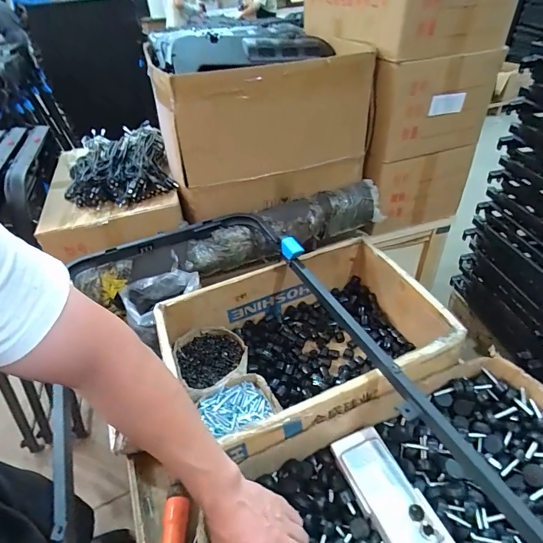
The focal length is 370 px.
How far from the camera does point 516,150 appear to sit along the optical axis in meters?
1.284

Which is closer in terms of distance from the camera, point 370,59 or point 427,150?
point 370,59

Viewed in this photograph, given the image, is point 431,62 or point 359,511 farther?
point 431,62

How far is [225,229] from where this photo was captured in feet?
3.064

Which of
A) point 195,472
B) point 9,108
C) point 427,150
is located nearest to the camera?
point 195,472

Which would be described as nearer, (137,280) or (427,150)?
(137,280)

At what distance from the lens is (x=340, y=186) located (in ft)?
3.531

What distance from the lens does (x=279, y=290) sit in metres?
0.879

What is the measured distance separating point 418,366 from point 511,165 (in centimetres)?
106.2

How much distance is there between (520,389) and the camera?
0.639m

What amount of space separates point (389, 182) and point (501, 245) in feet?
2.294

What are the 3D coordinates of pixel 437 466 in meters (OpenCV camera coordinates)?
(0.276, 0.326, 0.614)

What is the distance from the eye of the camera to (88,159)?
3.745 ft

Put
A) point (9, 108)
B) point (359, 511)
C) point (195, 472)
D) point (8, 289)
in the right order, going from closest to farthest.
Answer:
1. point (8, 289)
2. point (195, 472)
3. point (359, 511)
4. point (9, 108)

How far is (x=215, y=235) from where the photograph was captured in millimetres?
932

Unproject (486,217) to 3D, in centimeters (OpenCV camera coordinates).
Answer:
(86.8, -21.9, 148.7)

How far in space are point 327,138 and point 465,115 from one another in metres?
0.421

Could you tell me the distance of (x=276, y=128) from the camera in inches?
38.63

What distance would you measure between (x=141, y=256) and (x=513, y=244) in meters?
1.414

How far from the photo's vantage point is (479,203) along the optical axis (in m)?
1.470

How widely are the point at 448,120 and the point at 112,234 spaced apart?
964 millimetres

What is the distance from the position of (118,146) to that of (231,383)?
0.833 metres

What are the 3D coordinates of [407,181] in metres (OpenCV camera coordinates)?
(0.422, -0.279, 1.143)
